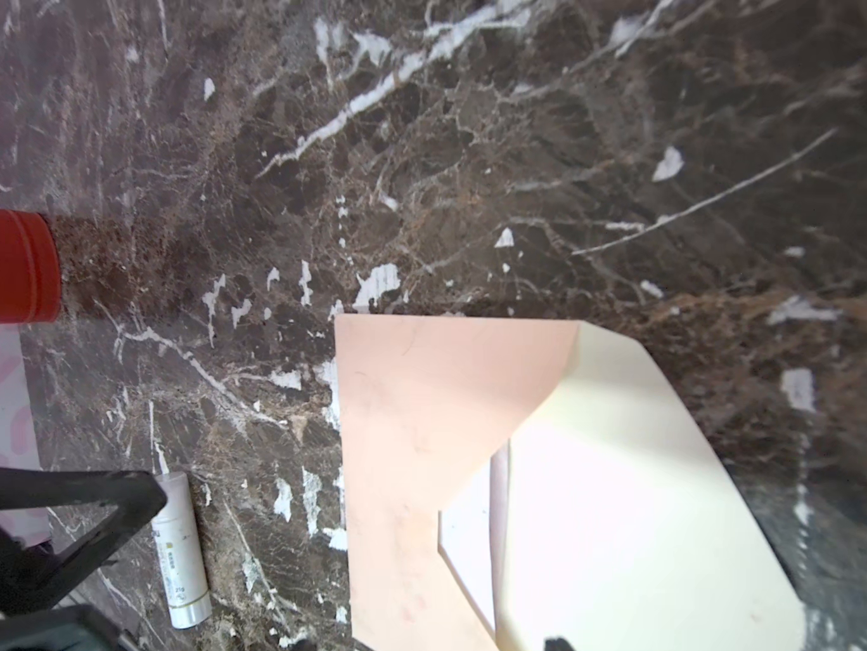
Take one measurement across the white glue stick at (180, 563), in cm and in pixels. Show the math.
Physical size ≈ 9.9 cm
Opposite edges: (164, 474), (192, 625)
Size in the image = √((192 − 164)² + (625 − 474)²) = 154 px
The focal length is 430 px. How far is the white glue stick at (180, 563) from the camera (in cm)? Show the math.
Depth = focal length × physical size ÷ size in the image = 430 × 9.9 ÷ 154 = 27.6 cm
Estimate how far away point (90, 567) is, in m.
0.157
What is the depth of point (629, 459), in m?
0.141
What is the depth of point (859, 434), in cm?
11.0
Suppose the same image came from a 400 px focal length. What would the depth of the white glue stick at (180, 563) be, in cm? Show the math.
Depth = focal length × physical size ÷ size in the image = 400 × 9.9 ÷ 154 = 25.7 cm
